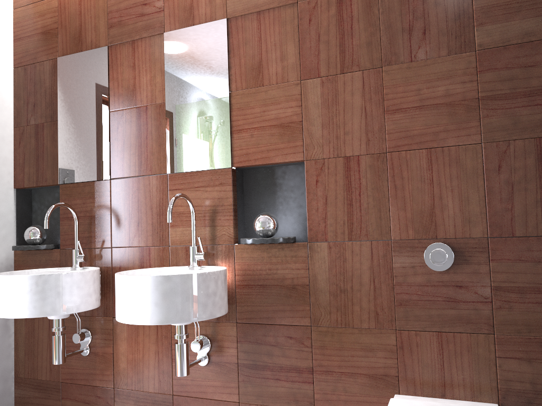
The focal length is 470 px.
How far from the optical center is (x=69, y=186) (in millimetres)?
2279

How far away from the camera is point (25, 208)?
2.48 metres

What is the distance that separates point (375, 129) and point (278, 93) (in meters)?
0.42

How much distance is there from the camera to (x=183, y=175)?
203 cm

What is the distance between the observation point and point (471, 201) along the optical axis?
159 cm

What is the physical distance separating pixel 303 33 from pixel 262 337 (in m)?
1.21

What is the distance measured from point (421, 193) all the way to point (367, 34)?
0.63 m

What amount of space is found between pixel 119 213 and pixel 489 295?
5.13 feet

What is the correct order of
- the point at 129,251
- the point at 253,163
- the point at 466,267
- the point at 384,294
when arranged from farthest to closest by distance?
the point at 129,251 > the point at 253,163 > the point at 384,294 > the point at 466,267

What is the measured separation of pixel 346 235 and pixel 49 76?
1.70 meters

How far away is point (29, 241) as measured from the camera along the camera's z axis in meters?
2.29

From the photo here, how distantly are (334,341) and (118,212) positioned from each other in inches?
44.4

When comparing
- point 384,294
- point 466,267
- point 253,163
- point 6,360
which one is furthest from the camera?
point 6,360

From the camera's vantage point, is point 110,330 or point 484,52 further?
point 110,330

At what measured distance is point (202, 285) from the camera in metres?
1.63

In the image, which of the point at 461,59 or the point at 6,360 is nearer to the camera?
the point at 461,59

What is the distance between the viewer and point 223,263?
1.94 meters

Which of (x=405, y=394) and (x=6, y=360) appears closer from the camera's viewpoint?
(x=405, y=394)

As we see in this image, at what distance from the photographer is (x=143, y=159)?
6.94 ft

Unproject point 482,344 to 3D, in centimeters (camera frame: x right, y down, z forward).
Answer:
(70, 47, 156)

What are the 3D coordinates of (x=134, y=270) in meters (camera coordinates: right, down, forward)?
(-0.55, 0.27, 1.88)

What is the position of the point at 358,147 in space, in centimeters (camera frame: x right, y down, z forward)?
(33, -21, 175)

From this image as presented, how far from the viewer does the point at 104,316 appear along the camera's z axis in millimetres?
2163
